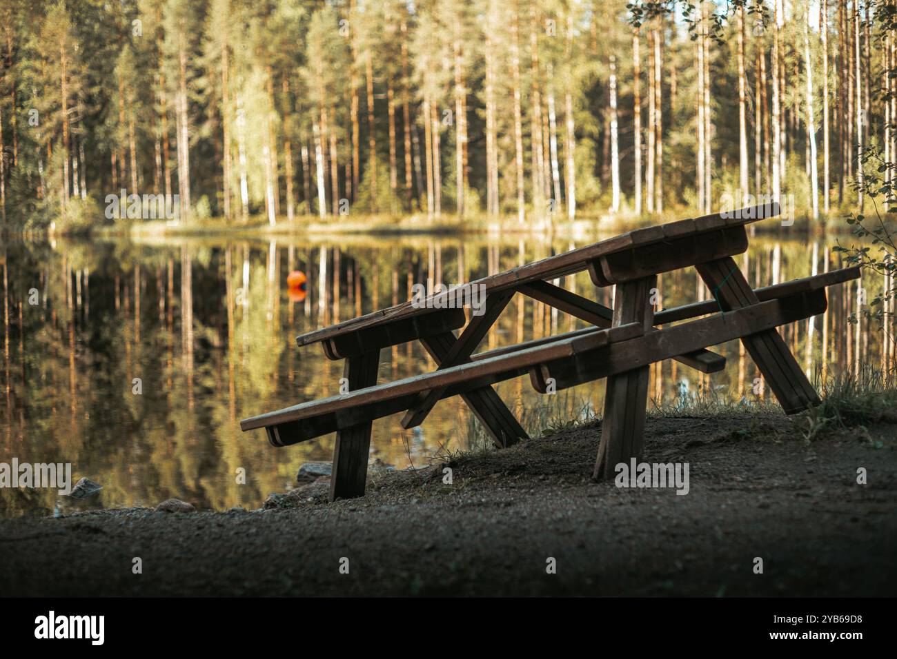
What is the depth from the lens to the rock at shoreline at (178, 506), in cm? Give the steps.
Opposite edges: (155, 507), (195, 508)
Physical size across the view ≈ 37.7 cm
Size in pixels = sqrt((195 - 155)^2 + (508 - 507)^2) = 40 px
Focal length ≈ 940 px
Depth = focal length * physical size / size in pixels = 940 * 37.7 / 40 = 886.0 cm
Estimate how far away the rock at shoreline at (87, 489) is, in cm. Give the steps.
Opposite edges: (89, 479), (75, 498)
Physical size across the view ≈ 24.9 cm
Size in pixels = sqrt((89 - 75)^2 + (498 - 479)^2) = 24 px
Depth = focal length * physical size / size in pixels = 940 * 24.9 / 24 = 975.2 cm
